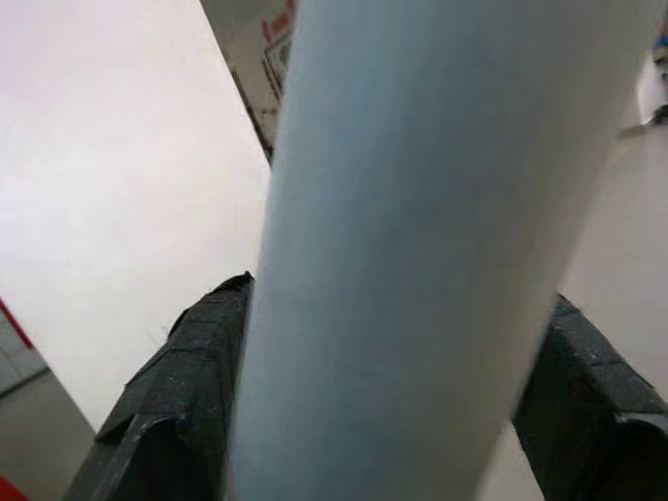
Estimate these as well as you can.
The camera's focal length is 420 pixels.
1. depth from camera for point (447, 187)
I need it in cm. Leave out the unit.
4.1
2. Tell me how far into the scene point (590, 355) sits, measured from the camera. I need it in cm. Leave out the unit.
6.6
3. I want to know how far point (510, 273) is from the camera. I need it in cm. Leave out the unit.
4.6
4. Please tell me the depth of point (384, 96) as seen from the camera. I need it in cm. Leave out the unit.
3.8
5. How far is point (555, 399) from me, looking through this camera in cm? Leave out the unit.
7.1
6. What distance is point (213, 375) from the camera at in cm? Leave out the unit.
6.6
7. How far off is point (601, 468) from whoever took this picture in cm? Leave out the unit.
6.1
